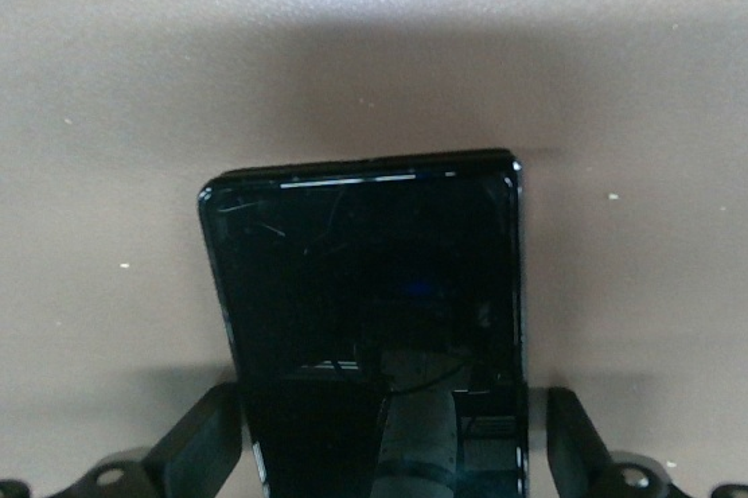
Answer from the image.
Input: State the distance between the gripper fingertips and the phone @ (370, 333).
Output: around 5.2 cm
